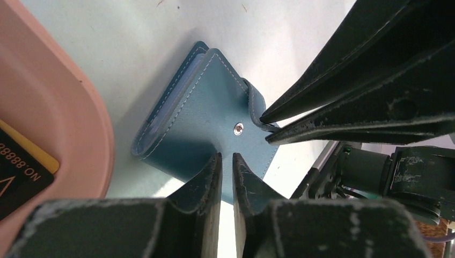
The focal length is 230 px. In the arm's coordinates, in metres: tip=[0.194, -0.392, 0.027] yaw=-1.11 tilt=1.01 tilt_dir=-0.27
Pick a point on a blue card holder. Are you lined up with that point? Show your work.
Blue card holder: pixel (203, 122)
Spot straight below the gripper: (206, 151)
Error right in the image ≈ -0.018 m
Error up in the image ≈ 0.025 m
Image right, in the arm's axes = (cos(yaw), sin(yaw)) = (cos(-1.11), sin(-1.11)) = (0.445, -0.896)
Image up, in the arm's axes = (-sin(yaw), cos(yaw)) = (0.896, 0.445)
Move = error right × image right + error up × image up = -0.018 × (0.445, -0.896) + 0.025 × (0.896, 0.445) = (0.014, 0.027) m
Goal = tip + move = (0.194, -0.392) + (0.014, 0.027) = (0.208, -0.365) m
Length of the move = √(0.014² + 0.027²) = 0.030 m
Lined up (within 0.02 m)? 0.030 ≥ 0.02, so no
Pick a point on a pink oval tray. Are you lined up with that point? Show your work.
Pink oval tray: pixel (52, 108)
Spot straight below the gripper: (206, 151)
Error right in the image ≈ -0.085 m
Error up in the image ≈ 0.038 m
Image right, in the arm's axes = (cos(yaw), sin(yaw)) = (cos(-1.11), sin(-1.11)) = (0.445, -0.896)
Image up, in the arm's axes = (-sin(yaw), cos(yaw)) = (0.896, 0.445)
Move = error right × image right + error up × image up = -0.085 × (0.445, -0.896) + 0.038 × (0.896, 0.445) = (-0.004, 0.093) m
Goal = tip + move = (0.194, -0.392) + (-0.004, 0.093) = (0.190, -0.299) m
Length of the move = √((-0.004)² + 0.093²) = 0.093 m
Lined up (within 0.02 m)? 0.093 ≥ 0.02, so no
